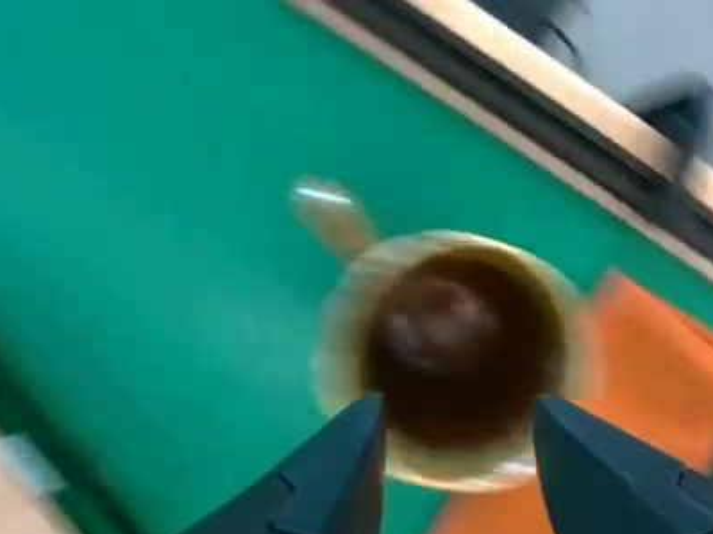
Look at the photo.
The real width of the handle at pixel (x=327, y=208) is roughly 0.032 meters.
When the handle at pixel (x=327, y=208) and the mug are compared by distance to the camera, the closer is the mug.
